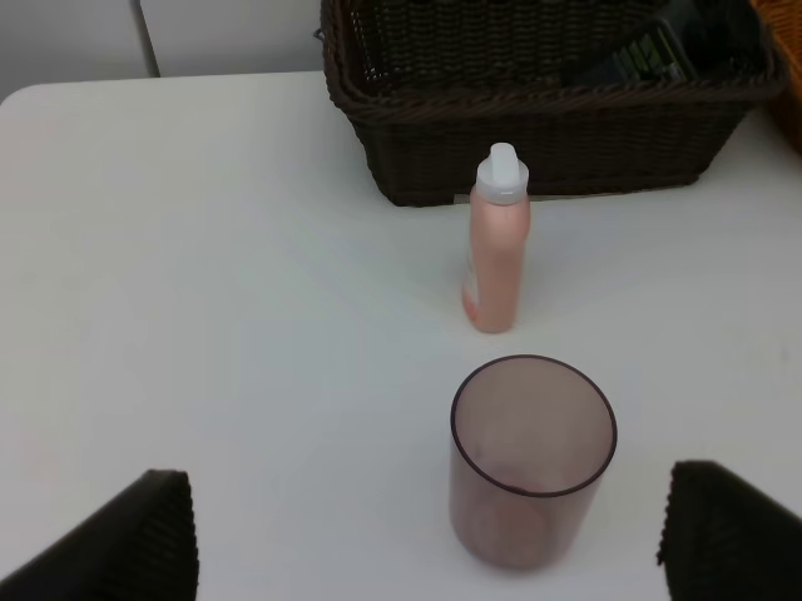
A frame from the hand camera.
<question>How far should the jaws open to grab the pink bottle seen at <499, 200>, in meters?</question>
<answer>about 0.031 metres</answer>
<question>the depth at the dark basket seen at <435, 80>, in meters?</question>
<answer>about 0.624 metres</answer>
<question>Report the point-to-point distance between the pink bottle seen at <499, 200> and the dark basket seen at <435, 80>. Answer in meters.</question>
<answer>about 0.254 metres</answer>
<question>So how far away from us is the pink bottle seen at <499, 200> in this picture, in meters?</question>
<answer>about 0.407 metres</answer>
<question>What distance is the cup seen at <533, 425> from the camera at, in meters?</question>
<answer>about 0.369 metres</answer>
